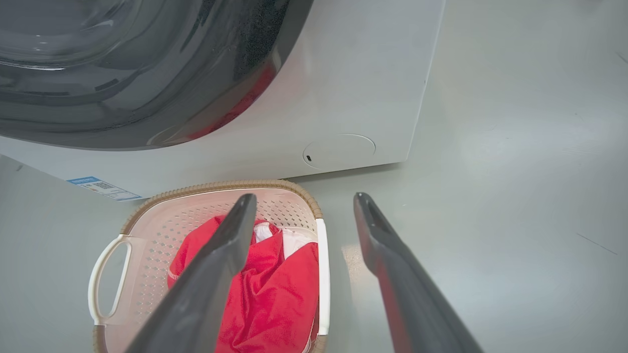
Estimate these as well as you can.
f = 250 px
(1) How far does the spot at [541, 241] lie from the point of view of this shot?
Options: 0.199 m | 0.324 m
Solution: 0.324 m
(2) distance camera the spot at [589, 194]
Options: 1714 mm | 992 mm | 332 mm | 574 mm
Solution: 332 mm
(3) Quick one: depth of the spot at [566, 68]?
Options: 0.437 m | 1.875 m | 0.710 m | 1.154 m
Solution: 0.437 m
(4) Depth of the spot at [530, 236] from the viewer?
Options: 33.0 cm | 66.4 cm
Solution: 33.0 cm
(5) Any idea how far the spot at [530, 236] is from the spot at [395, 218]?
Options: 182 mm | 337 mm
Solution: 182 mm
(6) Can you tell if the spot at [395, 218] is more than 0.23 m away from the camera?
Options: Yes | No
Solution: Yes
